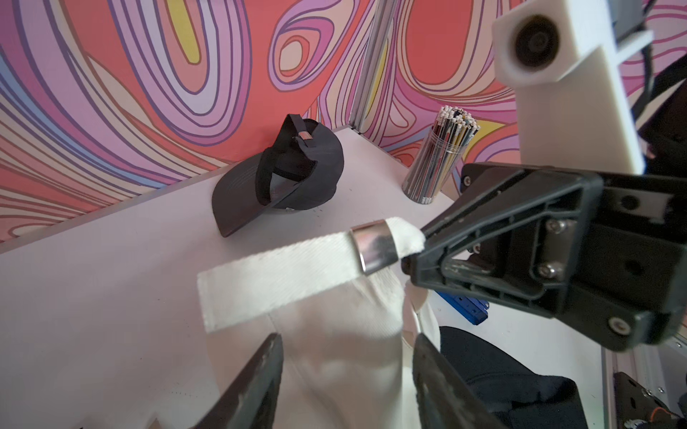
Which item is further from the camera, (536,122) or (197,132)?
(197,132)

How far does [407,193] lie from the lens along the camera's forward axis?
0.58 meters

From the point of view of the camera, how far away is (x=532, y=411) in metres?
0.26

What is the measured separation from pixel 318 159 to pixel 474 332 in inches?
13.94

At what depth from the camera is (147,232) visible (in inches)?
14.42

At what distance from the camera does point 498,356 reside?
0.29 meters

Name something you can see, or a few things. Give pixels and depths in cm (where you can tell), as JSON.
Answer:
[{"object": "metal buckle", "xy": [373, 246], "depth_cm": 9.7}, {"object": "dark grey cap", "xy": [283, 182]}]

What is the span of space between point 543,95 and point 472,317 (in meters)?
0.36

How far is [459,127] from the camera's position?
44.6 cm

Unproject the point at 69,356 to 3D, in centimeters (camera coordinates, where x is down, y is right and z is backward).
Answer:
(14.5, -29.1, -25.4)

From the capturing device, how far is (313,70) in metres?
0.56

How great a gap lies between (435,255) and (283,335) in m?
0.08

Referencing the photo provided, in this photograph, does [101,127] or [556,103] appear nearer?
[556,103]

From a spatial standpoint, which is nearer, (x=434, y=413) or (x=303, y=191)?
(x=434, y=413)

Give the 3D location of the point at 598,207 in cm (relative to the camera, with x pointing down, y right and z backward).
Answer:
(-0.1, 11.6, -11.0)

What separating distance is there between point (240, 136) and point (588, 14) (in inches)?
21.08

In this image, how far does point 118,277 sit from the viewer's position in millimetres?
314

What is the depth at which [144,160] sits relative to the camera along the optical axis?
15.91 inches
